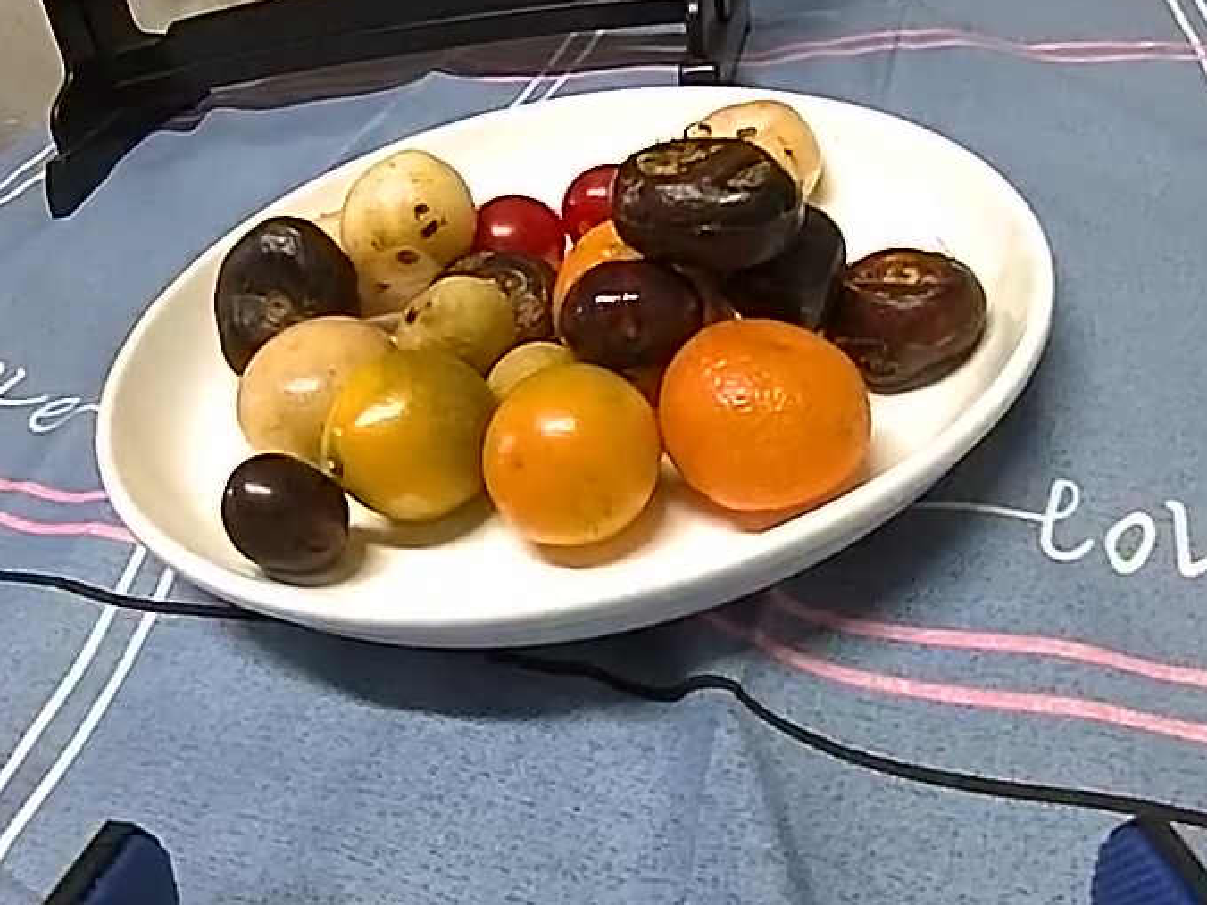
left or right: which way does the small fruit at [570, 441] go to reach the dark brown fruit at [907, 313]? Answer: right
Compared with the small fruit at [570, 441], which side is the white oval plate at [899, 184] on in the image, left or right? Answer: right
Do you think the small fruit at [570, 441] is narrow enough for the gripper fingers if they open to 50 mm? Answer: yep
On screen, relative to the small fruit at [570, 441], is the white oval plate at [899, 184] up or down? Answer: up
